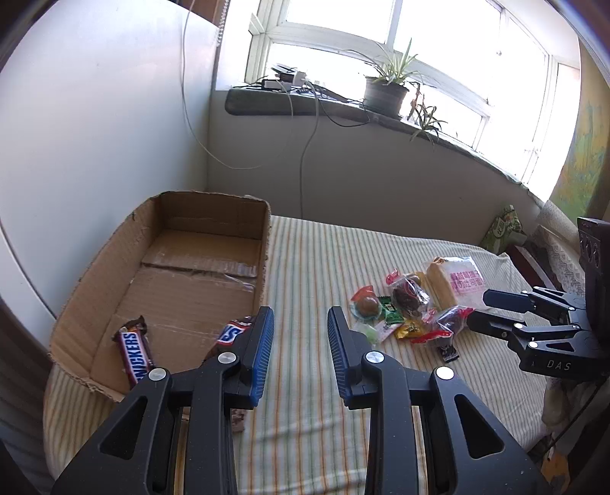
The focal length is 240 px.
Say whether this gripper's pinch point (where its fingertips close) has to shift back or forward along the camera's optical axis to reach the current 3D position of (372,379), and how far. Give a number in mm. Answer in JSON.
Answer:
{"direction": "back", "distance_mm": 60}

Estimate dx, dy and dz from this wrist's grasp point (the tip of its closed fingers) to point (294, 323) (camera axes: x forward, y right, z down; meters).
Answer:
(0.107, -0.006, 0.038)

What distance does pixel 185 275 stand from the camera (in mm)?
251

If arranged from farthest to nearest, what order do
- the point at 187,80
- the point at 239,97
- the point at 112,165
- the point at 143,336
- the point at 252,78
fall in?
the point at 252,78, the point at 239,97, the point at 187,80, the point at 112,165, the point at 143,336

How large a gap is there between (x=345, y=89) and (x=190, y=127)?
106.6cm

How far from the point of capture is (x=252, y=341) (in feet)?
0.293

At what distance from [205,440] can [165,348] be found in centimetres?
17.3

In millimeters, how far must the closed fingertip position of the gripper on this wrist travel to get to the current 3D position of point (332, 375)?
106

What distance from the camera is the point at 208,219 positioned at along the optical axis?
30.6cm

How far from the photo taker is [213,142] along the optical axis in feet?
1.981

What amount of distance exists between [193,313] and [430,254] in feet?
1.278

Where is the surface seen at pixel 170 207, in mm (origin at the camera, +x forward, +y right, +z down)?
(290, -183, -65)

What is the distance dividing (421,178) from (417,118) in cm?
23.5

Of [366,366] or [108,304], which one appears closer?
[366,366]

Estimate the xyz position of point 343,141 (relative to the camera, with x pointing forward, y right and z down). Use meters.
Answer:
(0.608, 0.122, -0.319)

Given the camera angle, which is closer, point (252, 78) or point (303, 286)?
point (303, 286)

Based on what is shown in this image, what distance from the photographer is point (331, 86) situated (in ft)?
3.613

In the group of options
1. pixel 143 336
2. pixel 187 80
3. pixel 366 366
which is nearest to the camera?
pixel 366 366

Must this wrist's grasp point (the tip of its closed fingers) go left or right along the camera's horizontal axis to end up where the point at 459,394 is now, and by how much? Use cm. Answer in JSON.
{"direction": "right", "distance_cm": 5.1}

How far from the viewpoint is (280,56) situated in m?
0.979

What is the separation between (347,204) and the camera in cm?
73.6

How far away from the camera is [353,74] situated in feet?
3.448

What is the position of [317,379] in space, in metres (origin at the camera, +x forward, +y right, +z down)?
(0.190, 0.015, 0.114)

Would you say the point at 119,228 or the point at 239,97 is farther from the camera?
the point at 239,97

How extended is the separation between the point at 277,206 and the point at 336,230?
0.393 m

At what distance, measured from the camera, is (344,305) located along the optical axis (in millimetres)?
267

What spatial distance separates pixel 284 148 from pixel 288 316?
52.9 cm
